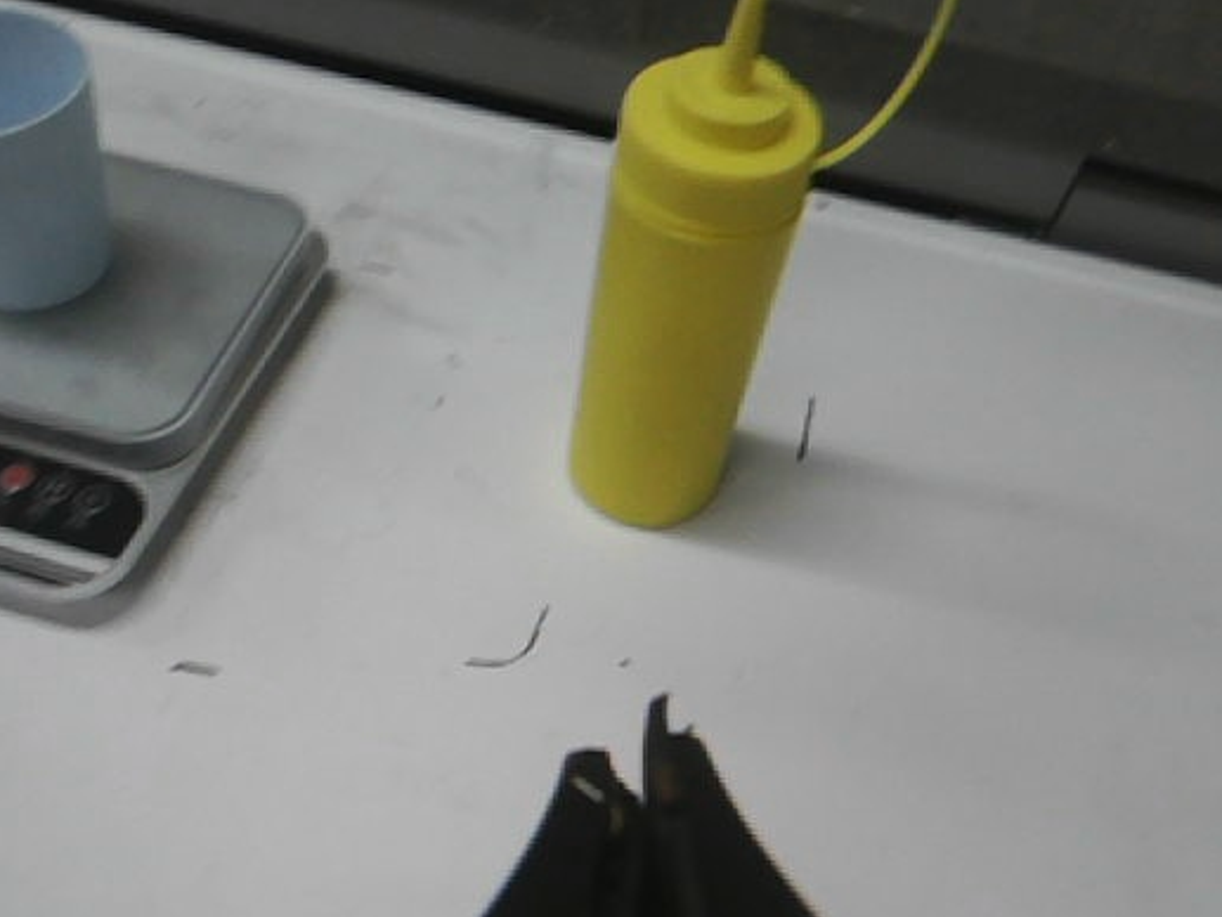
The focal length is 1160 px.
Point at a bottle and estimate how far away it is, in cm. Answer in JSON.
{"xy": [710, 178], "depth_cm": 33.2}
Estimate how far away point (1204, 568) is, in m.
0.484
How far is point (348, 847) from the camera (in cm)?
36.7
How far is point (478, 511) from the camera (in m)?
0.456
